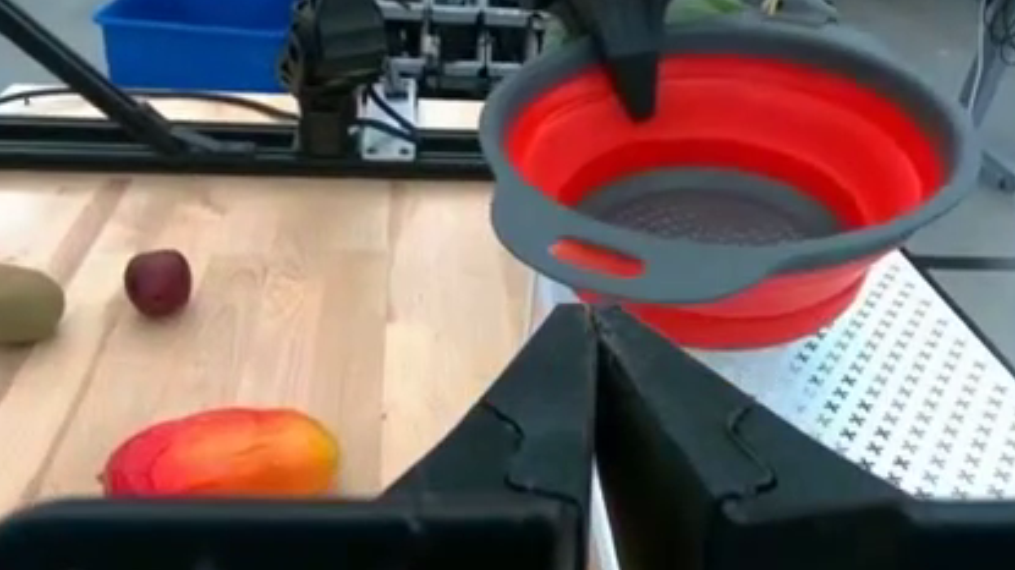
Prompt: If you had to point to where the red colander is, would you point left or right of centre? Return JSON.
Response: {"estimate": "right"}

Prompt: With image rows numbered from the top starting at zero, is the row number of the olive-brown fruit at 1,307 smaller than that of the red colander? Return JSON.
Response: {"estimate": "no"}

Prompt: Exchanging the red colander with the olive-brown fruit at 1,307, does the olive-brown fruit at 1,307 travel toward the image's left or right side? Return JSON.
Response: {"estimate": "right"}

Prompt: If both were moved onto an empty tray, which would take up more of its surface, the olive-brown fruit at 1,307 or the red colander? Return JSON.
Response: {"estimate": "the red colander"}

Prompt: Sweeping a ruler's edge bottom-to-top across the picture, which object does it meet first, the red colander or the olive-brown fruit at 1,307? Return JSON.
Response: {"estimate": "the olive-brown fruit"}

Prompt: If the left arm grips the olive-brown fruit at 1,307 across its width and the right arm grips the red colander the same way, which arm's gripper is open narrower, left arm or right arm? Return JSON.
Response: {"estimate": "left arm"}

